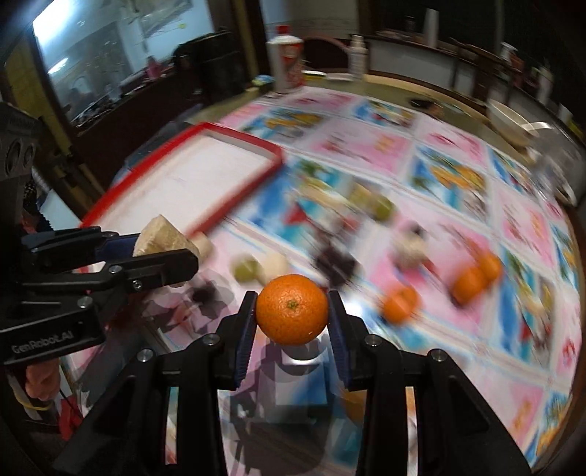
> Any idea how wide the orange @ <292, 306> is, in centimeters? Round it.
roughly 3 centimeters
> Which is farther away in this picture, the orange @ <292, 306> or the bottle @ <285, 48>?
the bottle
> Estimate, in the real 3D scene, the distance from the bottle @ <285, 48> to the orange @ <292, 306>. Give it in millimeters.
roughly 530 millimeters
